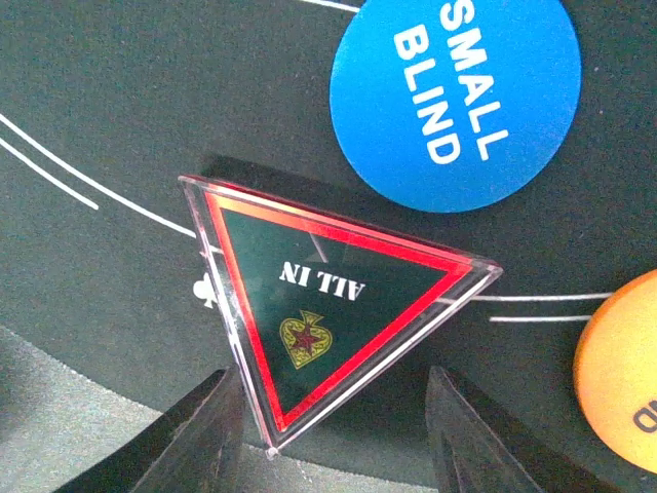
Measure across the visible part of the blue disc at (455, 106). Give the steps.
Real span ≈ 4.5 cm
Edge pixels: (330, 106), (577, 106)
Apparent span = 577 - 330 = 247 px
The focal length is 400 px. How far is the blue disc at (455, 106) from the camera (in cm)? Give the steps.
Depth = focal length × real span / apparent span = 400 × 4.5 / 247 = 7.3 cm
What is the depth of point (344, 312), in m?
0.086
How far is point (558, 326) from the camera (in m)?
0.088
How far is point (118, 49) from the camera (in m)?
0.092
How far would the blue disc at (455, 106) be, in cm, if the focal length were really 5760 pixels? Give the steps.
Depth = focal length × real span / apparent span = 5760 × 4.5 / 247 = 104.9 cm
